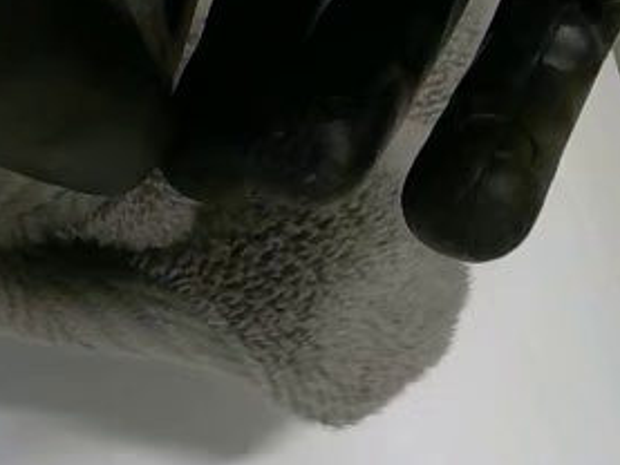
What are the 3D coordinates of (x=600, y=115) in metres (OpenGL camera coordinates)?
(0.187, 0.076, -0.604)

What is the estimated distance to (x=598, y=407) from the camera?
0.423 m

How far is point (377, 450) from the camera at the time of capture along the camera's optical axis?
254 mm

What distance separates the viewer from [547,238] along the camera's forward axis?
17.83 inches

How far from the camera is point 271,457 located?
0.715 feet

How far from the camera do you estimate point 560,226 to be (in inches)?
18.69

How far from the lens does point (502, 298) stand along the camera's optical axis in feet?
1.218

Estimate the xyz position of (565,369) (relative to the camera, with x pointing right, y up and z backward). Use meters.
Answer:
(0.111, -0.061, -0.403)

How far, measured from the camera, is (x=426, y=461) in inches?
10.79

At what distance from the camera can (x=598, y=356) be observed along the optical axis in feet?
1.476

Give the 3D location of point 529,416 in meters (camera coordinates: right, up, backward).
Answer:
(0.084, -0.072, -0.350)

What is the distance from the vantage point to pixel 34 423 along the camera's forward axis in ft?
0.541
